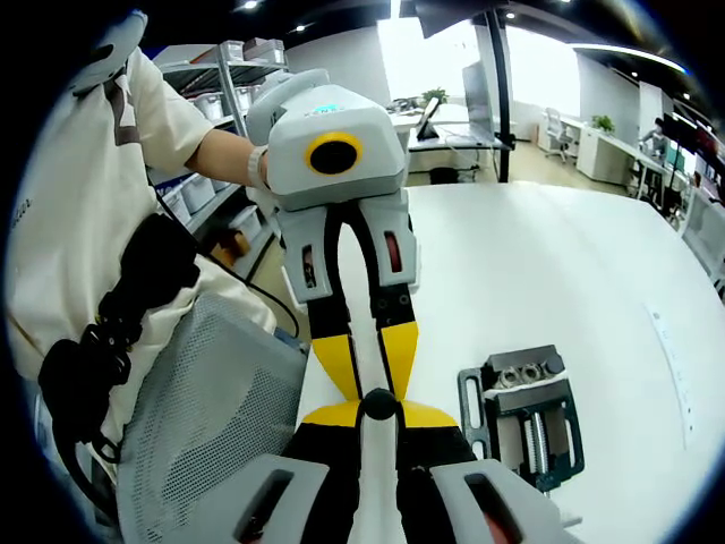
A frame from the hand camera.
**Question:** The spot at 256,102 is how far from the camera (cm)? Digits only.
**Answer:** 8.6

**Question:** How far back from the lens is the spot at 341,363 (cm)? Digits only.
**Answer:** 12.7

**Question:** Which one is closer to the lens, the spot at 293,91 or the spot at 566,177, in this image?
**Answer:** spot at 293,91

**Question:** Check whether the distance from the camera to the spot at 517,272 is below 72 centimetres. Write 1 for yes and 0 for no.
**Answer:** 1

**Question:** distance from the spot at 517,272 to the spot at 310,108 (cm)? Digits only.
**Answer:** 36.4

